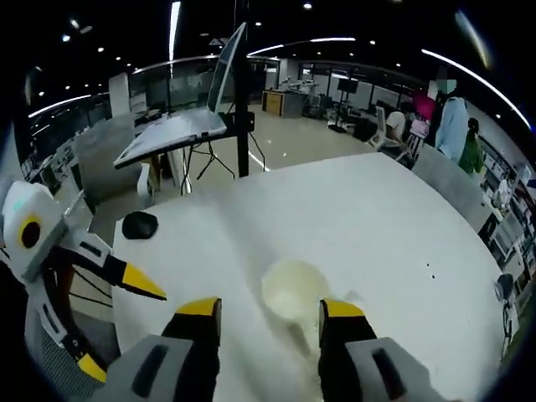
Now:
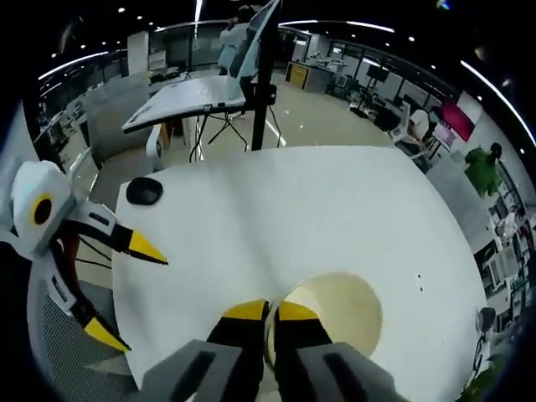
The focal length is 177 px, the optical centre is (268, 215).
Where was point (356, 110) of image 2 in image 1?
[334, 127]
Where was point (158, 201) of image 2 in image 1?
[154, 234]
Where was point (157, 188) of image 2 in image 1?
[151, 221]
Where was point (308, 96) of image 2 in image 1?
[286, 122]
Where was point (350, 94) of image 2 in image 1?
[326, 112]
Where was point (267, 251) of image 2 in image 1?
[270, 268]
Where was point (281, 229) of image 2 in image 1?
[280, 245]
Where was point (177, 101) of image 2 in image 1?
[162, 135]
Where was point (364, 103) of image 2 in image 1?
[341, 118]
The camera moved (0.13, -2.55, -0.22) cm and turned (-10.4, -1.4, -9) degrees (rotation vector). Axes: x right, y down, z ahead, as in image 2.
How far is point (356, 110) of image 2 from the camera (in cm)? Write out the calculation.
In image 1: (334, 127)
Lens distortion: too large to triangulate
Estimated depth ≈ 311.5 cm
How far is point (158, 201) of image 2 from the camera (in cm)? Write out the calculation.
In image 1: (154, 234)
Lens distortion: too large to triangulate
Estimated depth ≈ 31.8 cm
